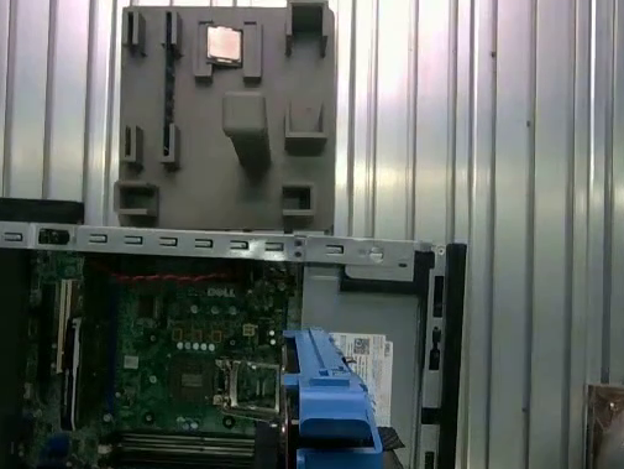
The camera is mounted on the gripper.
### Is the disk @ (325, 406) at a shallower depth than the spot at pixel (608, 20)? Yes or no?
Yes.

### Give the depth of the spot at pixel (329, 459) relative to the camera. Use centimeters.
Around 11.7 cm.

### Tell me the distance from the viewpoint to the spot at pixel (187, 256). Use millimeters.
Around 306 mm.

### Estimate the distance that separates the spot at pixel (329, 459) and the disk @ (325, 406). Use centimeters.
Around 1.3 cm.

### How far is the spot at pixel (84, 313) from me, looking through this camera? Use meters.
Around 0.380 m.

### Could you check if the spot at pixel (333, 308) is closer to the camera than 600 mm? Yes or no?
Yes.

